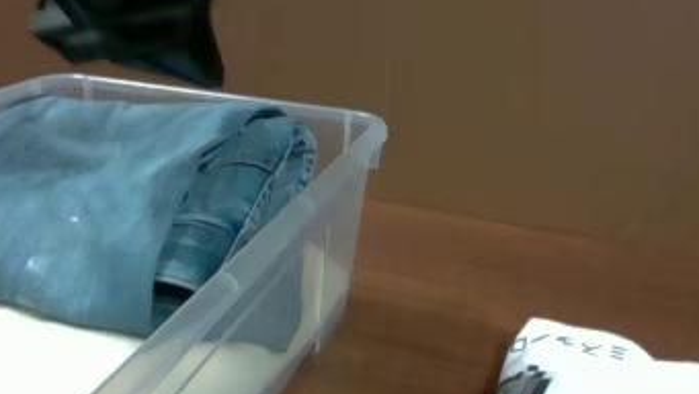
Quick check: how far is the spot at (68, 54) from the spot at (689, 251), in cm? Best guess: 52.0cm.
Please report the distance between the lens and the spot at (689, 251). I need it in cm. 58.5cm.
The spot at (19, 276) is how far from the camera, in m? I'd estimate 0.362m.
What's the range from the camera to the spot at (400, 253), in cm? It's roughly 56.4cm from the lens.
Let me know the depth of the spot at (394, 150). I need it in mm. About 641mm.
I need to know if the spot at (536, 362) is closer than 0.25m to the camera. no
